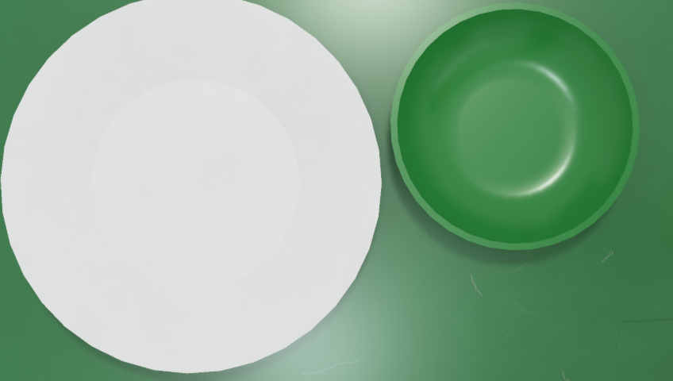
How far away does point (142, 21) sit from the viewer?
1.623 ft

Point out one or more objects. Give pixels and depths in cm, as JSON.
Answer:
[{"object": "plate", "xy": [190, 183], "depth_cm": 50.2}]

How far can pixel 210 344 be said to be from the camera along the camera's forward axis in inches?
19.19

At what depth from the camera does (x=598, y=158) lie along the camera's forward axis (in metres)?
0.496

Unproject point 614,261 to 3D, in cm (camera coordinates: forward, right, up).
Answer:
(50.4, 13.0, -3.3)

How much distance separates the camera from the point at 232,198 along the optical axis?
50.2 cm

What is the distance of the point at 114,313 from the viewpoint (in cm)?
49.0

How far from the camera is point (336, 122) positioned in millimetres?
494

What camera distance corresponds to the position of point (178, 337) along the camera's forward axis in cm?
48.9

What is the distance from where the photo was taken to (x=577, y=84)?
0.501 metres

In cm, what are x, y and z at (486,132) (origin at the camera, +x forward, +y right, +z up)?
(50.3, 7.0, 2.7)

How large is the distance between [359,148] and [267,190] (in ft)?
0.157

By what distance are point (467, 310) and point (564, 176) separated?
0.077 meters

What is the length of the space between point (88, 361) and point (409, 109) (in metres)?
0.189

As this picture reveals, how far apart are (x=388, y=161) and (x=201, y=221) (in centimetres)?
9.1
